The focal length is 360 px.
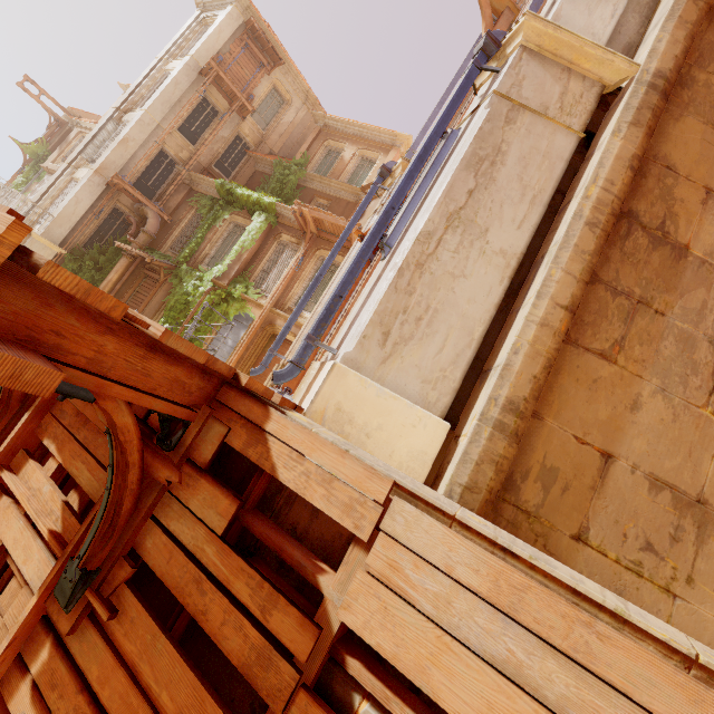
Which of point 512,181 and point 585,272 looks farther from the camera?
point 512,181

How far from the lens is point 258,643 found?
170cm

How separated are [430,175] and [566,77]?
67.4 inches

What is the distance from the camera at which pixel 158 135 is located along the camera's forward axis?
17812 mm

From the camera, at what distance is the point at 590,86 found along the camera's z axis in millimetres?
3727

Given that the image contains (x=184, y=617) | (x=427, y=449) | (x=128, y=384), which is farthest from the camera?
(x=427, y=449)

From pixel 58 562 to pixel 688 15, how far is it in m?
6.95

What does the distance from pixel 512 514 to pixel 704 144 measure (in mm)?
3913

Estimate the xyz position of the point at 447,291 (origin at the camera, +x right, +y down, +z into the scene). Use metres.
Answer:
(0.81, -0.58, 3.18)

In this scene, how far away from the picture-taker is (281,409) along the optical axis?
2.44m

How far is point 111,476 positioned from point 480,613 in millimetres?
2010

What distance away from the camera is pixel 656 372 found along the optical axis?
2898mm

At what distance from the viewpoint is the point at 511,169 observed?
347 centimetres

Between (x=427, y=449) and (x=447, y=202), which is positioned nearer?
(x=427, y=449)

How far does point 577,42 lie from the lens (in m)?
3.66

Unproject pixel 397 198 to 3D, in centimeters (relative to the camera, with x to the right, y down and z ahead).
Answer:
(40, -156, 351)

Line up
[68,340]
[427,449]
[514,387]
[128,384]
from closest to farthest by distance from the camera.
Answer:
[68,340], [128,384], [514,387], [427,449]

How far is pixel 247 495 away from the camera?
2107mm

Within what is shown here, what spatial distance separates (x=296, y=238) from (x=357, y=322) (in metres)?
14.2

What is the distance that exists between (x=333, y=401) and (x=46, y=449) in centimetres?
232

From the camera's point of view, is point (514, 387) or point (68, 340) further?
point (514, 387)

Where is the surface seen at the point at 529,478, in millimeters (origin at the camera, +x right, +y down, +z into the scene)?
(1291, 907, 2674)

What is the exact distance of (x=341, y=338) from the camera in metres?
3.35
